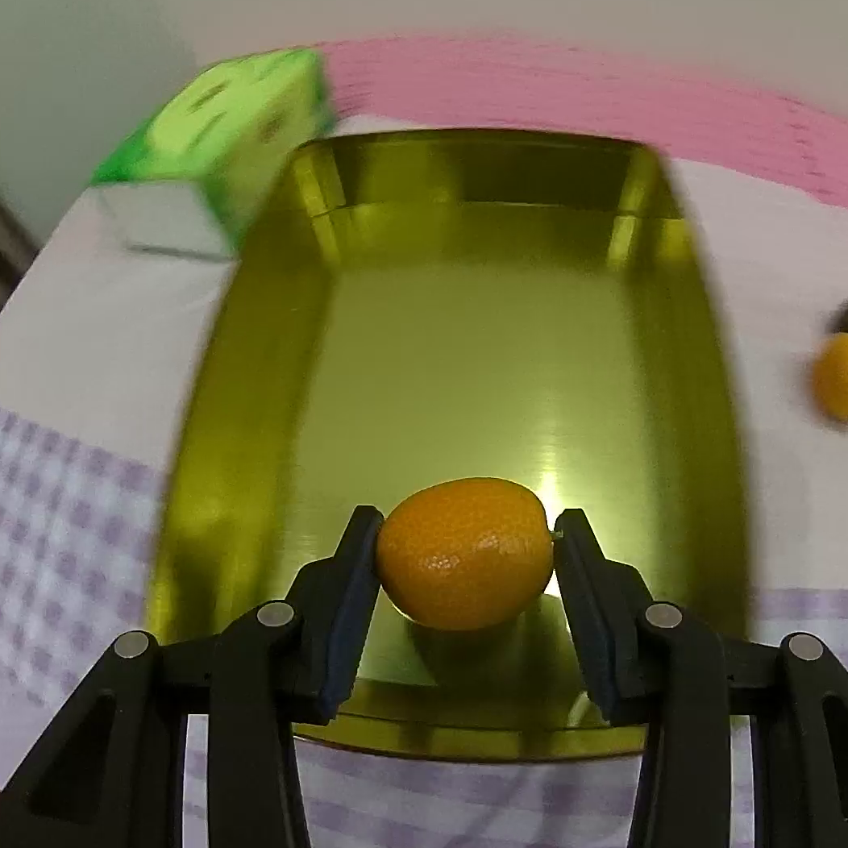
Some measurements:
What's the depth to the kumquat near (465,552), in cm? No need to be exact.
10 cm.

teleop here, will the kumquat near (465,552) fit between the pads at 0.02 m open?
No.

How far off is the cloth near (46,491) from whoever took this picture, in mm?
177 mm.

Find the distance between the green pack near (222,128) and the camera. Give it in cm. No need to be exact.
20 cm.

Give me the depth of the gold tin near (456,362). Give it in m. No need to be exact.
0.20 m.

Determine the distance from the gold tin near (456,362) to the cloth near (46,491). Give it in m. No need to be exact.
0.22 m.

